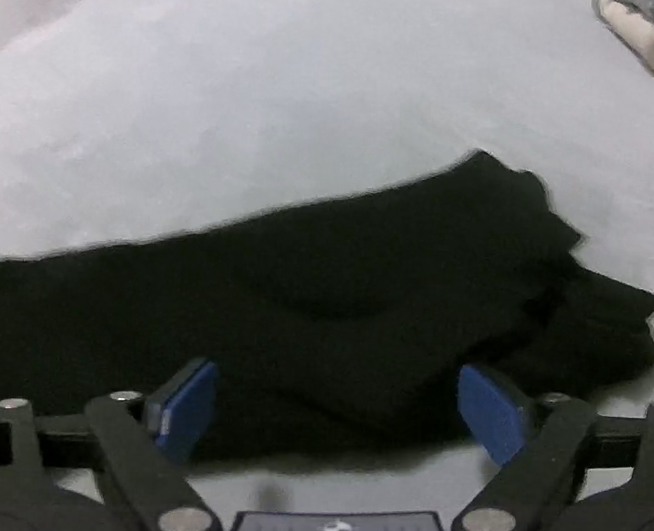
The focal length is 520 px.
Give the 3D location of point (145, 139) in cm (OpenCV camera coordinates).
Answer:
(-16.1, -11.1, 42.9)

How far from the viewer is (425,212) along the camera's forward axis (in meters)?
0.239

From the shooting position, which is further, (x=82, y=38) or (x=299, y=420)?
(x=82, y=38)

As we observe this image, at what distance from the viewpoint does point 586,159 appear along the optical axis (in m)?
0.281

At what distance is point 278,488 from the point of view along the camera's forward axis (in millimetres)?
177

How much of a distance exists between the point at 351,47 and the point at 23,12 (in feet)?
8.350

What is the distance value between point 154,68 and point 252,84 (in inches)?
8.05

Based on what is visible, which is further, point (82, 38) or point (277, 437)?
point (82, 38)

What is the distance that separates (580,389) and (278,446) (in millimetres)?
111

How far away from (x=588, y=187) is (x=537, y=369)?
0.147 meters

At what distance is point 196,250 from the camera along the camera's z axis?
0.864 ft

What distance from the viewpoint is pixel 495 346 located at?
176 mm

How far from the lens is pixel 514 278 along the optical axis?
0.193 metres

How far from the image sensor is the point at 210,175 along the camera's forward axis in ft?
1.162

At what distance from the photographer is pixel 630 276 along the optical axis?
210 millimetres

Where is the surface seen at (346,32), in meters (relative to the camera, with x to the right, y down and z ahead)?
(0.020, -0.256, 0.528)

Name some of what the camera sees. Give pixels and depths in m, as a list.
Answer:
- bed [333, 74]: 0.444 m
- black garment [278, 316]: 0.217 m

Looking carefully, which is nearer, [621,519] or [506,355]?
[621,519]
